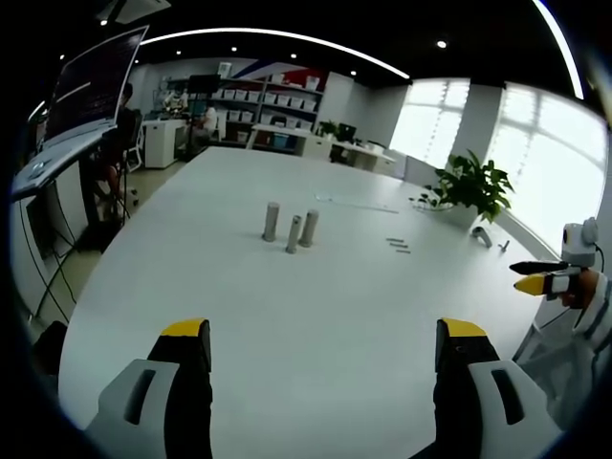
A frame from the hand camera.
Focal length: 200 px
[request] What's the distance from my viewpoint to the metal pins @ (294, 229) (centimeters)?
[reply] 31.1 centimeters
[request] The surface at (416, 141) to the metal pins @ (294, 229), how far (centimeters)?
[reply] 392.1 centimeters
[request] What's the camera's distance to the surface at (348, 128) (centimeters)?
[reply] 341.8 centimeters
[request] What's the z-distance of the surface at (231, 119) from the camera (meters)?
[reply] 4.067 meters
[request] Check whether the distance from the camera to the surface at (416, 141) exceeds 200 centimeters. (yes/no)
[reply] yes
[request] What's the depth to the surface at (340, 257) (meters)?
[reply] 0.356 meters
